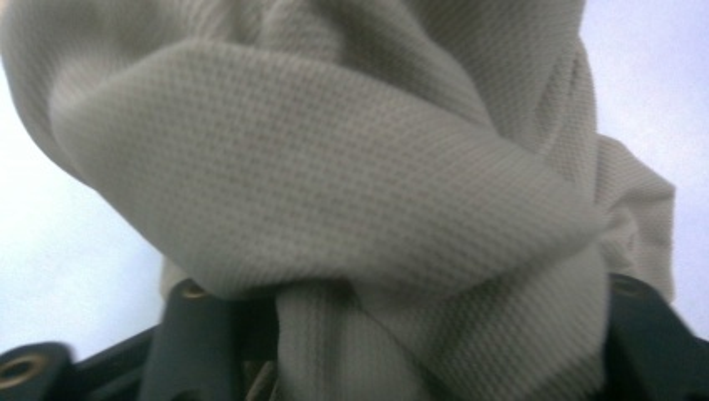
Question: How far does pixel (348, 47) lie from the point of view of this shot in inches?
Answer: Approx. 2.5 in.

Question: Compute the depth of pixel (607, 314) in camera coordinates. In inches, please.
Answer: Approx. 2.7 in.

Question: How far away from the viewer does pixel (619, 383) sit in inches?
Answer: Approx. 2.4 in.

